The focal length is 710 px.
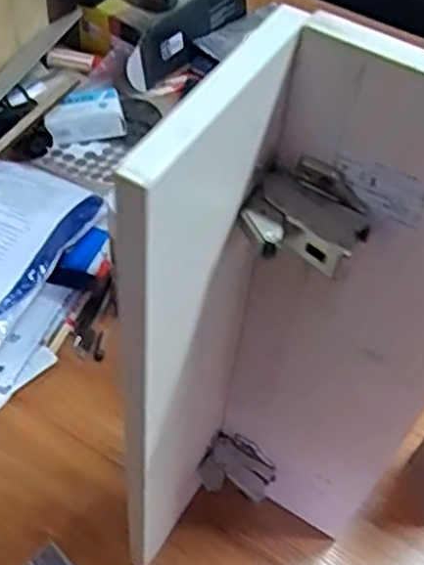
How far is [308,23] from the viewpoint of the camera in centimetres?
37.7

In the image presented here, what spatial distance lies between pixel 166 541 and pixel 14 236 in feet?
1.370

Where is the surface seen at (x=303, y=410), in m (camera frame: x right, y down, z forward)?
(0.081, 0.114, 0.641)

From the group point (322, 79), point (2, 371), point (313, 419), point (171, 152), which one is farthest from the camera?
point (2, 371)

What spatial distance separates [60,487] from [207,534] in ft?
0.562

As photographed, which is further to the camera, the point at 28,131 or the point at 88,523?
the point at 28,131

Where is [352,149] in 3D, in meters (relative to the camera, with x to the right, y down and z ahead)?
(0.080, -0.077, 0.413)

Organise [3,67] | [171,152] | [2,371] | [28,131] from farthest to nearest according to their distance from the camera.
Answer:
[3,67], [28,131], [2,371], [171,152]

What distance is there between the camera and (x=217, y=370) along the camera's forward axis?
2.056 feet

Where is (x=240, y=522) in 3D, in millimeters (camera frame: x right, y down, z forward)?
(31, 266, 793)

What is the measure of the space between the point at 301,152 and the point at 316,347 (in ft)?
0.611

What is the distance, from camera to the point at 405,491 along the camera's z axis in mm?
805

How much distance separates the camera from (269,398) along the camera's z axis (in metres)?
0.653

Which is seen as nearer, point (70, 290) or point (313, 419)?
point (313, 419)

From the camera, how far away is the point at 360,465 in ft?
2.143

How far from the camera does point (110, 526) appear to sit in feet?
2.508

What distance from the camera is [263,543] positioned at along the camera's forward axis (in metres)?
0.785

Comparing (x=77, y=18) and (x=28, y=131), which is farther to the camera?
(x=77, y=18)

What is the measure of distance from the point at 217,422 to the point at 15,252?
0.346 metres

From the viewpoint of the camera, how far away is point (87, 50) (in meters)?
1.230

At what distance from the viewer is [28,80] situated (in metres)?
1.169

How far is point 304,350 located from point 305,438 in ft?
0.453

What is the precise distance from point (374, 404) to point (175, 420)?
177mm
